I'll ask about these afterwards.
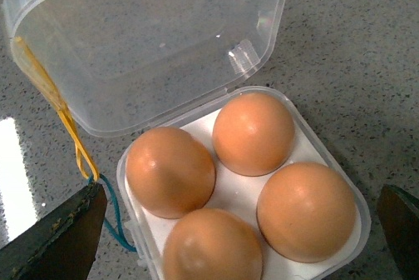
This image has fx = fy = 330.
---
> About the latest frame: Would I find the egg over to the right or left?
Right
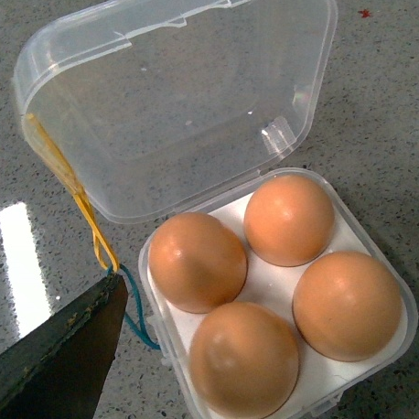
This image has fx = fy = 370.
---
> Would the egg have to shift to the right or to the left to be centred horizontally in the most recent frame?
Left
